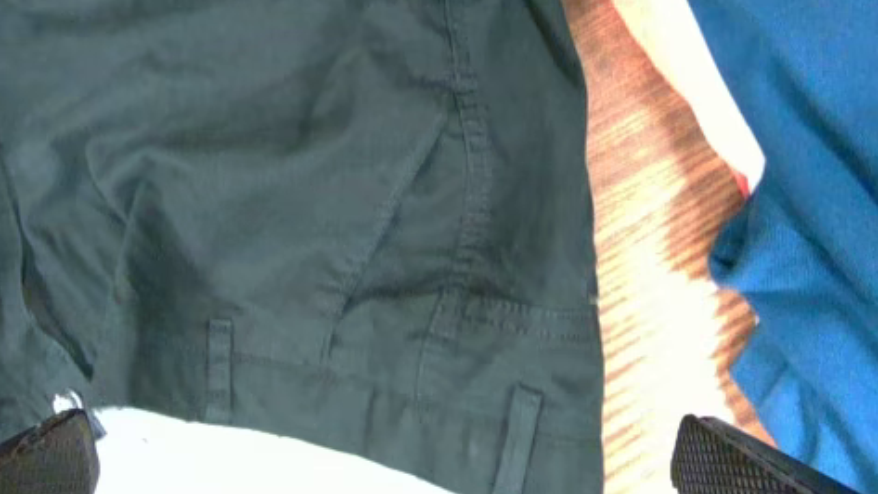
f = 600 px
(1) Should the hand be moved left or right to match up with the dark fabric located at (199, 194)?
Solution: Left.
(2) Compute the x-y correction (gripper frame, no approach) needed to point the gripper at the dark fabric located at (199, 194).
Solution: Left 0.099 metres / down 0.041 metres.
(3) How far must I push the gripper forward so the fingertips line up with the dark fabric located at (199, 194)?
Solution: Roughly 0.205 metres.
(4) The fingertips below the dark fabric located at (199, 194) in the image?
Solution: Yes.
